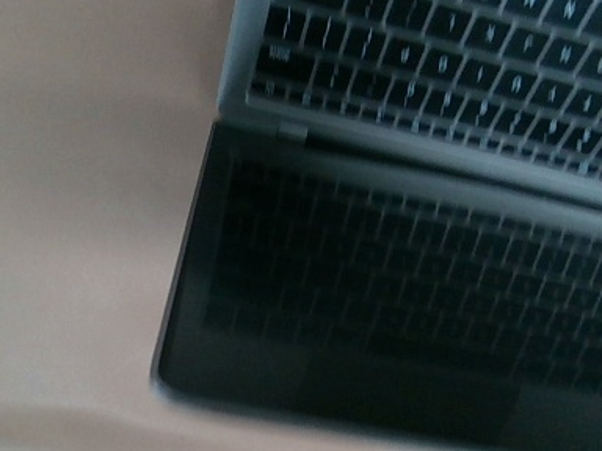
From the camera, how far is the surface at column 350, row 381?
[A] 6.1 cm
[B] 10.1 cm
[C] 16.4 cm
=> C
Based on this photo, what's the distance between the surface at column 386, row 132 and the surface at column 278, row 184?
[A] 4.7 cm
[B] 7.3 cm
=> B
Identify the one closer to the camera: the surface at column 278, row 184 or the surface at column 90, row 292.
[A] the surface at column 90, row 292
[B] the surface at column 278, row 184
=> B
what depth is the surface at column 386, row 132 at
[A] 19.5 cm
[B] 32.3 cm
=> B
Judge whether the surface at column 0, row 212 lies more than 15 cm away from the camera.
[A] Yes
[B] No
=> A
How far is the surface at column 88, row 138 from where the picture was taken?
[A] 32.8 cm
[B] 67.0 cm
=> A
